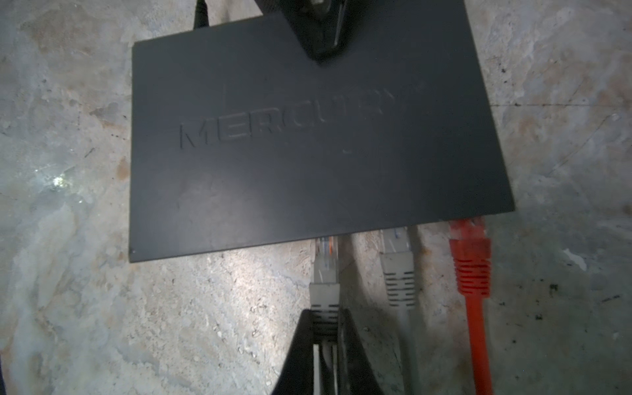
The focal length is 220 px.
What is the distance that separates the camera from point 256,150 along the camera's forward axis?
0.331ft

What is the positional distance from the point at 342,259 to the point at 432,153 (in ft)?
0.202

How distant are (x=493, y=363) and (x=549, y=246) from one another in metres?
0.057

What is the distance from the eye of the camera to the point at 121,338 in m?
0.116

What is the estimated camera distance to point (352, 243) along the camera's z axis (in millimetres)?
113

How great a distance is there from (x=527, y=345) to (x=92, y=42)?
293 mm

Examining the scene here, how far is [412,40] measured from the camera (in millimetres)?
101

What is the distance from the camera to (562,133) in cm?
11.1

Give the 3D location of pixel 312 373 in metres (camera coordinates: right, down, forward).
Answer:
(-0.004, 0.052, 0.070)

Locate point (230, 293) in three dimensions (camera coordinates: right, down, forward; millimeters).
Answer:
(-48, 48, 114)

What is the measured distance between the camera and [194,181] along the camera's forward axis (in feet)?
0.331

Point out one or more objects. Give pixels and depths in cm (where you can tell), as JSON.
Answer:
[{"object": "switch", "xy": [273, 154], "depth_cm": 10.0}, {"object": "tabletop", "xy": [68, 171], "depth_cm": 13.4}, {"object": "grey plug", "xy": [323, 273]}]

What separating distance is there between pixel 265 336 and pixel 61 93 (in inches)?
7.52

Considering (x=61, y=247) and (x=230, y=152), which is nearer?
(x=230, y=152)

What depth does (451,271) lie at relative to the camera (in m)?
0.106

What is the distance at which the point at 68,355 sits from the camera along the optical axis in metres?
0.117

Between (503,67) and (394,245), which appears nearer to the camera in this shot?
(394,245)
